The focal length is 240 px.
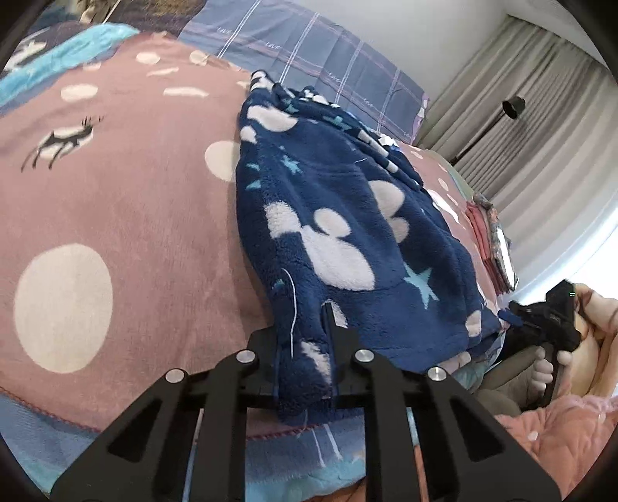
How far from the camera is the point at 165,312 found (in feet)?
0.322

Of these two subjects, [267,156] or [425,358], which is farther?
[267,156]

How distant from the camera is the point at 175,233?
0.124 meters

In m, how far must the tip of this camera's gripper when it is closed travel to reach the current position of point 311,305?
0.030

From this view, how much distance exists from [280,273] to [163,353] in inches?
2.73

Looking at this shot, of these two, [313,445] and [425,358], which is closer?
[313,445]

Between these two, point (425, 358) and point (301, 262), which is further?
point (425, 358)

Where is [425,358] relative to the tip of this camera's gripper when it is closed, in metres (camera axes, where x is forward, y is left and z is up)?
(0.009, -0.083, -0.039)

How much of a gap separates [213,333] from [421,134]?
188.2 cm

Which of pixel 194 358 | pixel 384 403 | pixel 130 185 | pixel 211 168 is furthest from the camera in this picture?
pixel 211 168

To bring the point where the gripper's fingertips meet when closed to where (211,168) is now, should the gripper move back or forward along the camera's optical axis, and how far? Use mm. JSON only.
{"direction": "forward", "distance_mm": 42}

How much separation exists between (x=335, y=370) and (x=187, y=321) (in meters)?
0.074

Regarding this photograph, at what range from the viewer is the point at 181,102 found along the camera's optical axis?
216 mm

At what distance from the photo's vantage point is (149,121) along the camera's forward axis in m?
0.168

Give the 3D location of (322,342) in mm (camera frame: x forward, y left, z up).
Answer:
(93, -6, -38)

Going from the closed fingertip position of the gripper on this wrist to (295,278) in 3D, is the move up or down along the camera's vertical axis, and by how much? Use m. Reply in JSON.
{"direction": "up", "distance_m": 0.022}

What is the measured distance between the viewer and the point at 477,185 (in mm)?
1137

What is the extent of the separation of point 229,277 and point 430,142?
186.5 cm

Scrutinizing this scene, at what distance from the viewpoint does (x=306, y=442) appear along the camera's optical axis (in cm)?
9.7

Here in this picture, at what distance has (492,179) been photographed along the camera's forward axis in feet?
3.447

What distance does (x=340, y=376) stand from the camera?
0.071 metres

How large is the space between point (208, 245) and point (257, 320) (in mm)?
53

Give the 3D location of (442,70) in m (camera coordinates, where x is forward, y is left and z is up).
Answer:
(1.150, -0.997, 1.331)

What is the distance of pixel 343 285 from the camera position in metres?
0.137

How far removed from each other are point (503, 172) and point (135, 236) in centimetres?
159.8

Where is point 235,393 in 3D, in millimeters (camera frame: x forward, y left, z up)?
(59, 21, -41)

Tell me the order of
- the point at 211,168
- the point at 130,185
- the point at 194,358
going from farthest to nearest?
the point at 211,168 → the point at 130,185 → the point at 194,358
